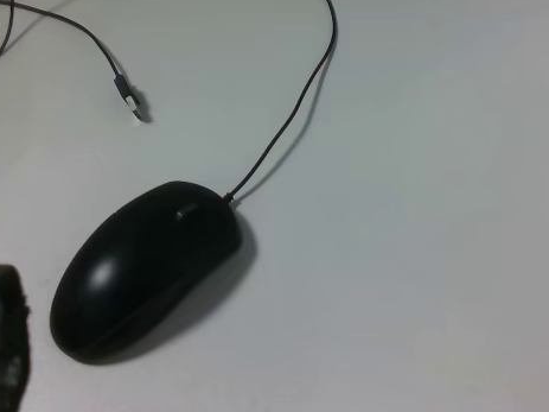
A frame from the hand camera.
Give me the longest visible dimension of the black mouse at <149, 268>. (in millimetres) That's around 111 millimetres.
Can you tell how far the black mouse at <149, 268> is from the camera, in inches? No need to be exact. 14 inches from the camera.
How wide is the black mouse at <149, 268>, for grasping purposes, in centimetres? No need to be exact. That'd be about 6 centimetres.
